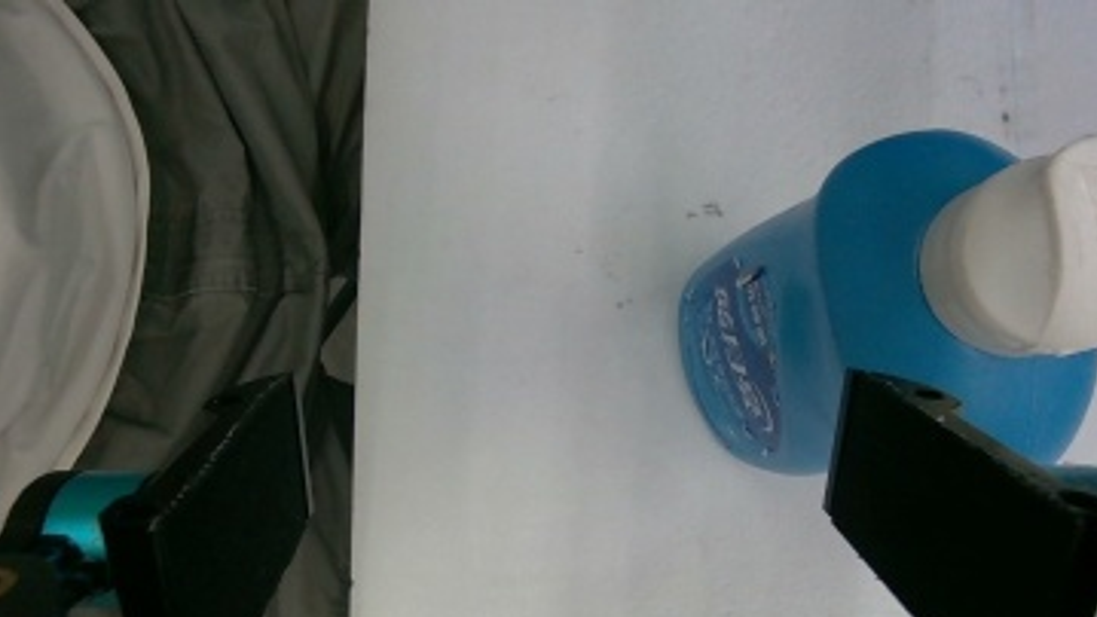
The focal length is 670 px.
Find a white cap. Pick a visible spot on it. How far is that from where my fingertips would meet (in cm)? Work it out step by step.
Where the fingertips would meet: at (549, 405), depth ≈ 11.2 cm
White cap: at (1034, 239), depth ≈ 10.4 cm
Ahead = object depth - fingertip depth = 10.4 - 11.2 = -0.8 cm
Right of the fingertips ≈ 7.6 cm
Down from the fingertips ≈ -2.6 cm
Straight-line distance = √(ahead² + right² + down²) = √((-0.8)² + 7.6² + (-2.6)²) = 8.1 cm
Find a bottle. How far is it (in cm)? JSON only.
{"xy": [948, 276], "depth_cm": 11.7}
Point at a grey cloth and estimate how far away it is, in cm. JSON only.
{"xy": [239, 68], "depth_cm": 33.2}
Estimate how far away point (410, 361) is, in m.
0.306
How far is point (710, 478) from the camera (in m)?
0.292
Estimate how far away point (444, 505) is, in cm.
29.9
